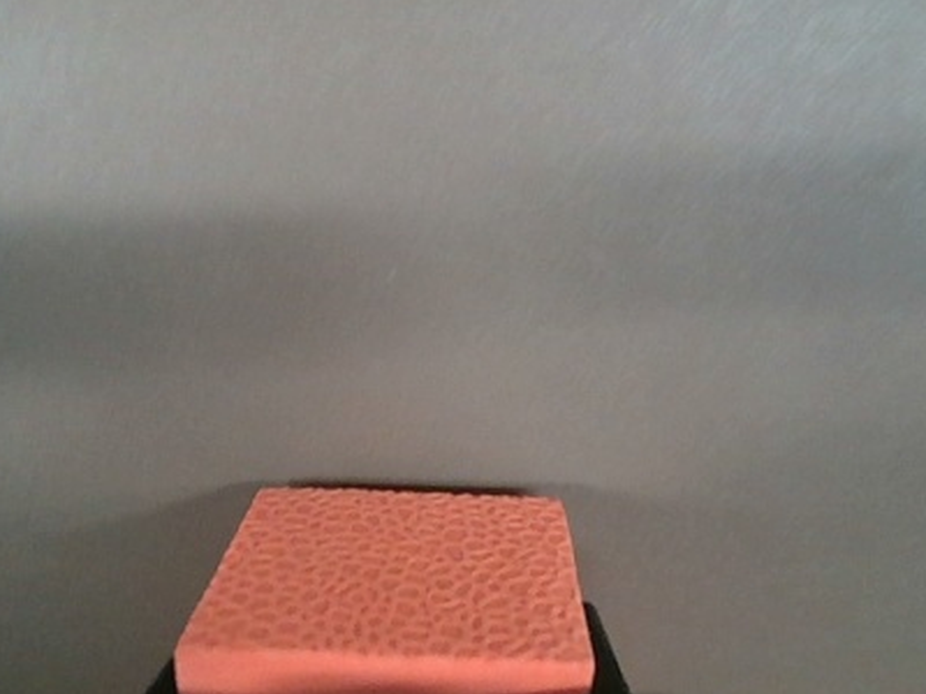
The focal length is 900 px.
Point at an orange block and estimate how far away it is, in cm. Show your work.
Location: (385, 655)
Edges: (177, 676), (591, 676)
Apparent size = 591 - 177 = 414 px
Actual size ≈ 5.7 cm
Depth = focal length × actual size / apparent size = 900 × 5.7 / 414 = 12.4 cm
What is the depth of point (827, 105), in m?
0.175
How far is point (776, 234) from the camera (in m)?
0.178
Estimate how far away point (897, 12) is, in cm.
17.2
